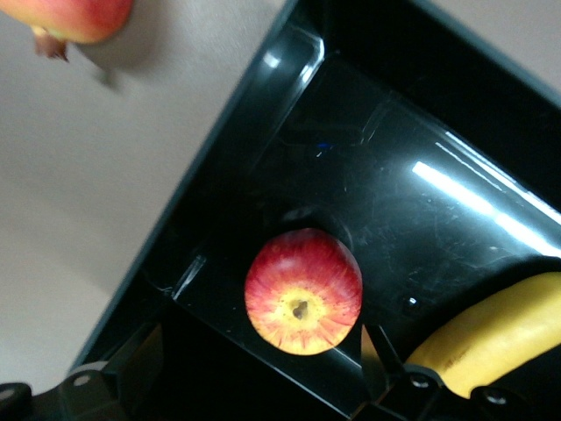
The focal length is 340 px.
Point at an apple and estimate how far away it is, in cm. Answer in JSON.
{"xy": [302, 291], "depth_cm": 17.9}
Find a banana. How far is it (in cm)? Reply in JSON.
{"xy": [511, 326], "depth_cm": 20.2}
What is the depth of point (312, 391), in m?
0.275
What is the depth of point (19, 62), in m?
0.243
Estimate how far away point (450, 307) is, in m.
0.242
